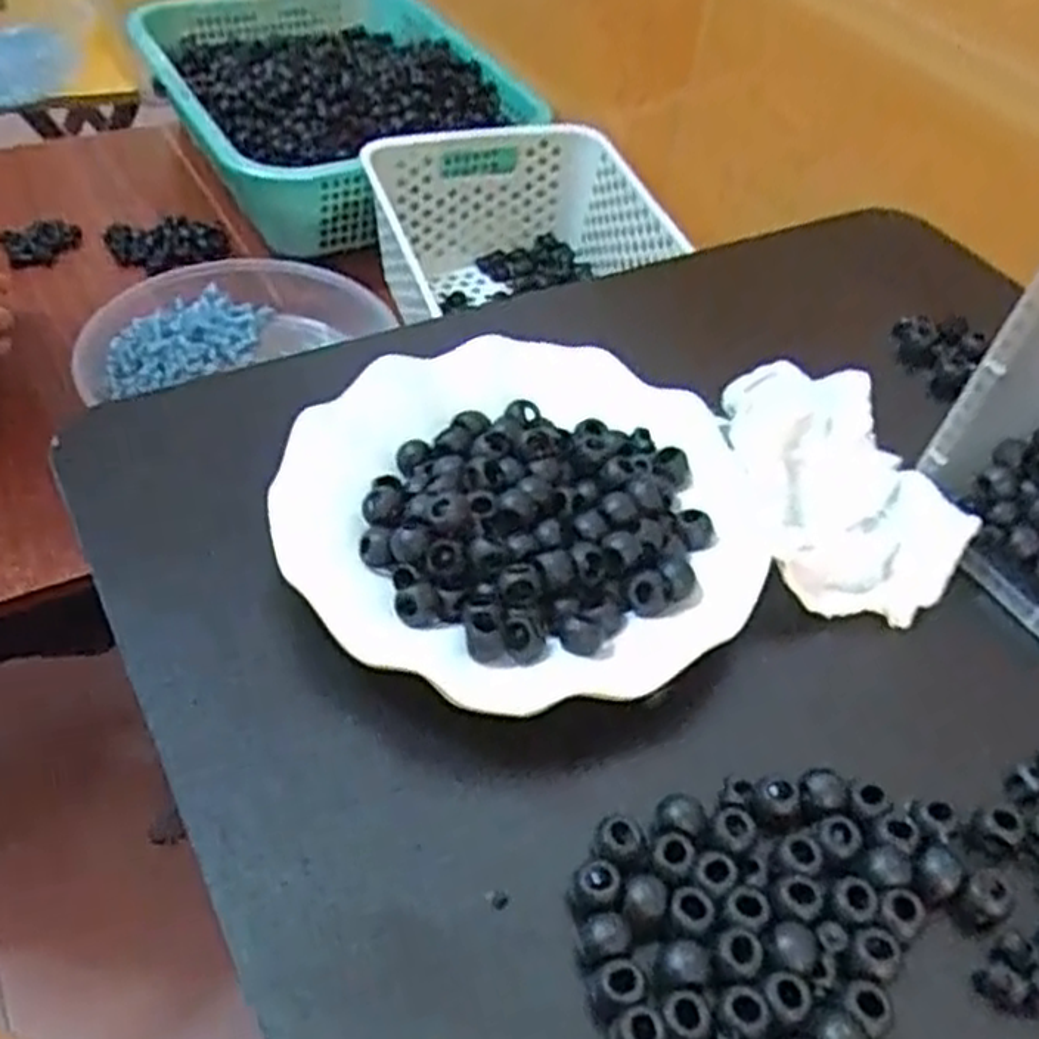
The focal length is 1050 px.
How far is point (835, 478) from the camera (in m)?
0.416
